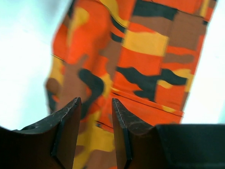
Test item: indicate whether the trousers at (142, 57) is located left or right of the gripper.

Right.

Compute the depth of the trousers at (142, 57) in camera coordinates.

23 centimeters.

